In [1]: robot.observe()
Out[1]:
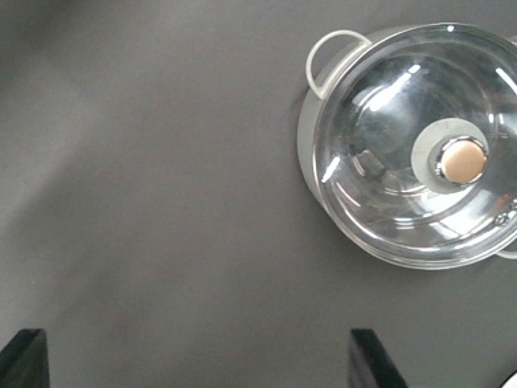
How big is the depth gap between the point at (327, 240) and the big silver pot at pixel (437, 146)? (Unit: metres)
The point at (327, 240) is 0.203m farther back.

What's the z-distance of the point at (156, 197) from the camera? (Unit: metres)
About 0.638m.

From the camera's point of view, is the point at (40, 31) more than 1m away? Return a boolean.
False

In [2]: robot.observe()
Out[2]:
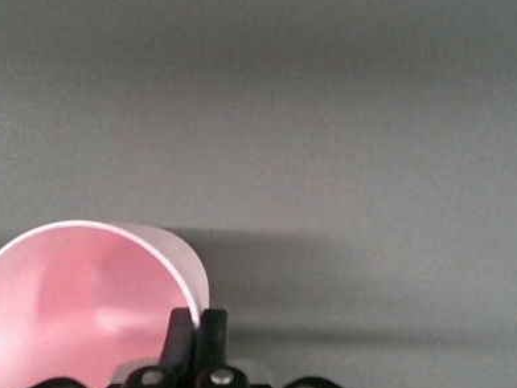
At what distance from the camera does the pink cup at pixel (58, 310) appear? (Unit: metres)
0.189m.

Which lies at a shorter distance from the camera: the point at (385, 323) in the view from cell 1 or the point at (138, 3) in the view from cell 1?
The nearer one is the point at (138, 3) in the view from cell 1.

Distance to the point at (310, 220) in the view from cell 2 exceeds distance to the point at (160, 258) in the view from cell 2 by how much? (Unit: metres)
0.089m farther.

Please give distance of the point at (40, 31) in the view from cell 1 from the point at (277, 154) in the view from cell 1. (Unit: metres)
I get 0.322m.

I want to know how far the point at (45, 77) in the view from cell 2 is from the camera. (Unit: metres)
Maybe 0.228m.

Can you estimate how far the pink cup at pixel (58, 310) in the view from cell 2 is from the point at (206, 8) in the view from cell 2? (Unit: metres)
About 0.144m apart.

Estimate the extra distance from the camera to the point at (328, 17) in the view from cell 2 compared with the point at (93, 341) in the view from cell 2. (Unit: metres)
The gap is 0.030m.

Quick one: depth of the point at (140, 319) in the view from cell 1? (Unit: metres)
Somewhere near 0.676m.

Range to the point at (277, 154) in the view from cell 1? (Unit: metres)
The point at (277, 154) in the view from cell 1 sits about 0.632m away.

